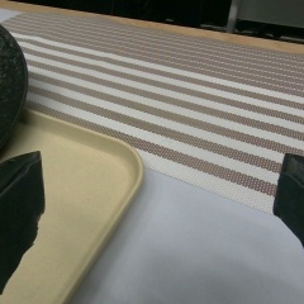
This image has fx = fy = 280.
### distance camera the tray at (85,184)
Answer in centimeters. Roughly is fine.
approximately 18 centimeters

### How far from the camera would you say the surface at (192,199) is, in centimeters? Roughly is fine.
approximately 18 centimeters

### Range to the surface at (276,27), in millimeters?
approximately 1555 millimeters

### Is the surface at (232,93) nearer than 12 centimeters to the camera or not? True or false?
false

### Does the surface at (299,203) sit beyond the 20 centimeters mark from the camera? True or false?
false

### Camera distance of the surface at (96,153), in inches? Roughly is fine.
approximately 8 inches

